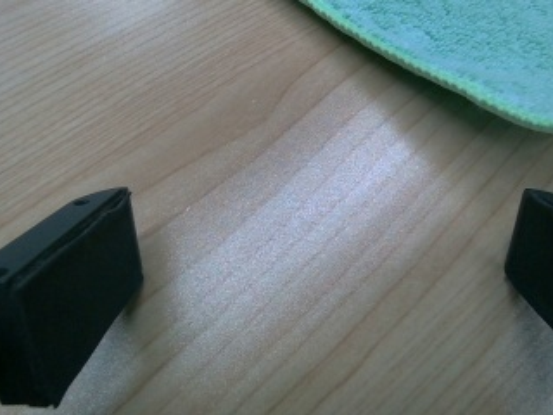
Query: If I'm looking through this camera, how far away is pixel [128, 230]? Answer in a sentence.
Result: That's 0.081 meters.
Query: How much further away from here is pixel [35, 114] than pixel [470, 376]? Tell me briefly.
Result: Roughly 0.034 meters farther from the camera.
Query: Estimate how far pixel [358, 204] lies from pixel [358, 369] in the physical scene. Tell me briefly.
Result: roughly 0.042 meters
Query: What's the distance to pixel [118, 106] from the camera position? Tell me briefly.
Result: Approximately 0.119 meters.
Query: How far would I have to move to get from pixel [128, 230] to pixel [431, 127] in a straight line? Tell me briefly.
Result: About 0.089 meters apart.
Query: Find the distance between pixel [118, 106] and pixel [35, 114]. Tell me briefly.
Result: Close to 0.025 meters.
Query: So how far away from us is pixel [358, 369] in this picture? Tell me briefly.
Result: About 0.086 meters.
